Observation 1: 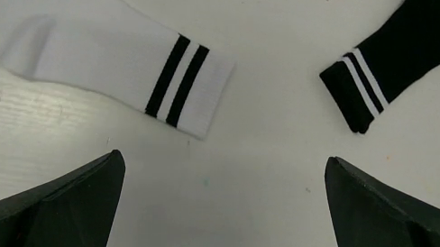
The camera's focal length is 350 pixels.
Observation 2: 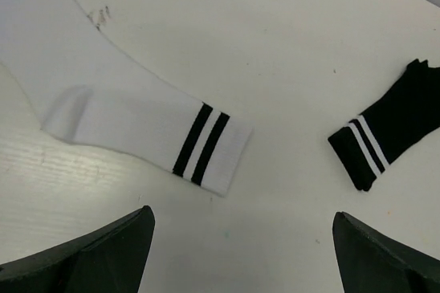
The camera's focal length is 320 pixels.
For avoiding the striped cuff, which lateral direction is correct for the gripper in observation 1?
Left
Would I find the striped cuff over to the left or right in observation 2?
Right
